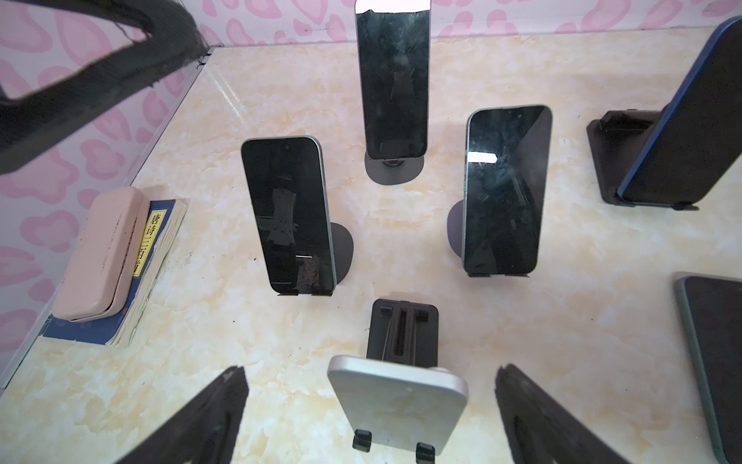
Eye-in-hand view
(1) If someone who confuses left with right were asked to point at the object on the left here, which would they point at, the phone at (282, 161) or the blue book?
Solution: the phone
(2) If I stand where the camera is, which way do I move my hand to go from the phone to the blue book, right or left?
Solution: left
(3) In a Cartesian frame with y pointing up over the image, would subtracting the y of the blue book from the y of the phone give a positive or negative number?
Solution: positive
